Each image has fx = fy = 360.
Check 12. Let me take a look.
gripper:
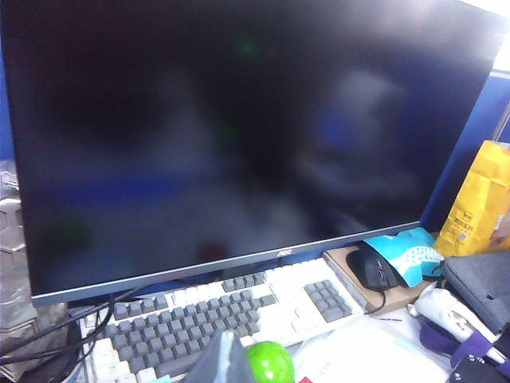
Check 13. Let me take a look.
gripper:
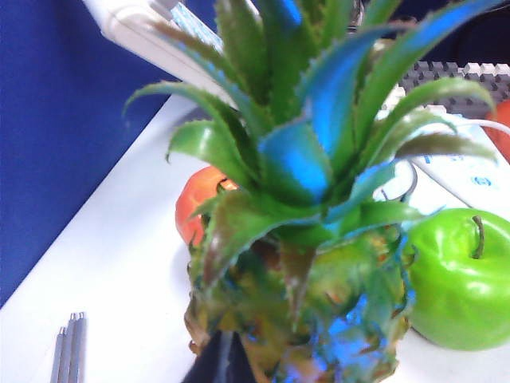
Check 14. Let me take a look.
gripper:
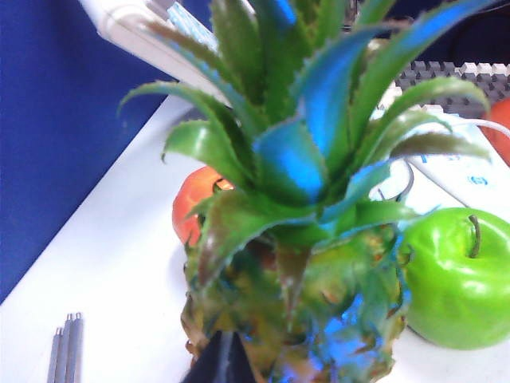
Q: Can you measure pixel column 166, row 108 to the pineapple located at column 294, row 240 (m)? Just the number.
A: 0.396
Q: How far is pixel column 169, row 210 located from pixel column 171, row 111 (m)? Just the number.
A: 0.188
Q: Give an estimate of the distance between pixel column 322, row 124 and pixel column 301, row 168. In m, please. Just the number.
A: 0.013
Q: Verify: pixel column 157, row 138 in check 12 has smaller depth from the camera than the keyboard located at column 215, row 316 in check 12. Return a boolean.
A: true
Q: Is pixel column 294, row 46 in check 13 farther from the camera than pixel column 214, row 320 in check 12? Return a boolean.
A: false
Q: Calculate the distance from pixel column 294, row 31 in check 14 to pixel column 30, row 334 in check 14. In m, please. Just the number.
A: 0.241
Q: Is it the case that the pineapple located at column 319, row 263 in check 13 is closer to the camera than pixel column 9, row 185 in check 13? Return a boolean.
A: true
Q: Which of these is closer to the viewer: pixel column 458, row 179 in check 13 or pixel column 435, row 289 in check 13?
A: pixel column 435, row 289 in check 13
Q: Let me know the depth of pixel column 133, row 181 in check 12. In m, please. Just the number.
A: 0.337
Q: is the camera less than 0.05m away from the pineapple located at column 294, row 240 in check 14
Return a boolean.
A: false
